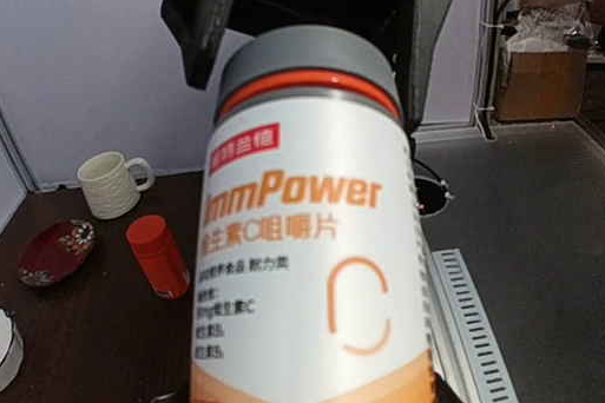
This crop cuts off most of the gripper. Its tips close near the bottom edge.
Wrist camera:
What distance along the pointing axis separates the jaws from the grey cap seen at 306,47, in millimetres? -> Around 26 mm forward.
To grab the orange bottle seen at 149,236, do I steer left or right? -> That's left.
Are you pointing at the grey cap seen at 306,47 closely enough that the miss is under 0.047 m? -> no
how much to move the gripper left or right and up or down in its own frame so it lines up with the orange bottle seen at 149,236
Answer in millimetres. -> It's 192 mm left and 142 mm down.
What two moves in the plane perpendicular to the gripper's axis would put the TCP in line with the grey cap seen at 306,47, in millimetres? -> Move the gripper 2 mm left and 81 mm up.
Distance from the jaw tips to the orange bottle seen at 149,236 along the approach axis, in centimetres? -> Looks like 31.1 cm.
